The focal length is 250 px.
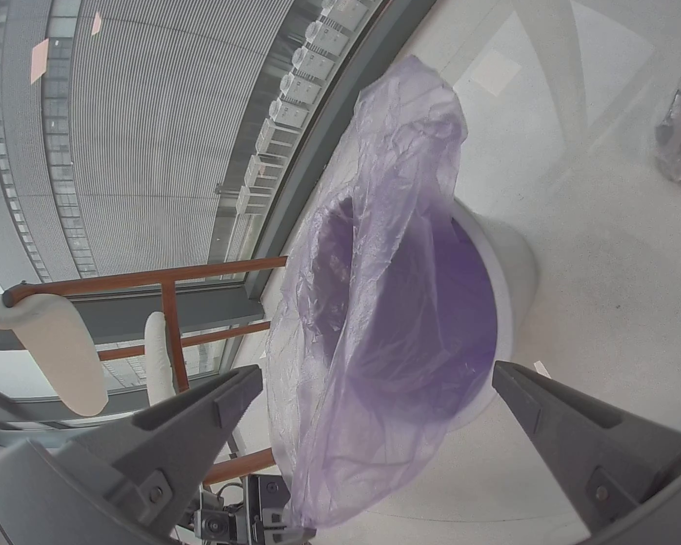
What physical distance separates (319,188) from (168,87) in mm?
433

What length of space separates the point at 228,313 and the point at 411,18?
105.7 cm

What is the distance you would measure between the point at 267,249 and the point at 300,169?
1.001ft

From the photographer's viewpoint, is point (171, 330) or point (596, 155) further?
point (171, 330)

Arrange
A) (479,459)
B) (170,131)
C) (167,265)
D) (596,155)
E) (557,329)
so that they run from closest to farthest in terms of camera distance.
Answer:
1. (596,155)
2. (557,329)
3. (479,459)
4. (170,131)
5. (167,265)

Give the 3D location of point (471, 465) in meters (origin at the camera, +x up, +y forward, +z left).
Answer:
(-0.379, 0.379, -0.233)

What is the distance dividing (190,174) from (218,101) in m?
0.214

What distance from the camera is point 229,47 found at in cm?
37.1

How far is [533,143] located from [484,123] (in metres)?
0.085

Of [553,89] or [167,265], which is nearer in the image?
[553,89]

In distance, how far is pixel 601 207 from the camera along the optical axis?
0.650ft

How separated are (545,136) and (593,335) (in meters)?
0.275

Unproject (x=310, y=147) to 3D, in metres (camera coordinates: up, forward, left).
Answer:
(0.307, 0.585, 0.083)

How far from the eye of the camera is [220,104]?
1.551 feet

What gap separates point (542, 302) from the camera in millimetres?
274

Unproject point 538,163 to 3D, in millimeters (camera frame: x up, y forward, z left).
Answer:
(143, 252, -262)

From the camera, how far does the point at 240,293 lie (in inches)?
40.34

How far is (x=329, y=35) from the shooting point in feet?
1.326

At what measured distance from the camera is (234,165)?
62.8cm

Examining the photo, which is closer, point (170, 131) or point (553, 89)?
point (553, 89)

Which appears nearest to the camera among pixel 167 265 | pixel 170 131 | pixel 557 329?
pixel 557 329

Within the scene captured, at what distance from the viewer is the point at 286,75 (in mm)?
466

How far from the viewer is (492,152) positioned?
0.300m
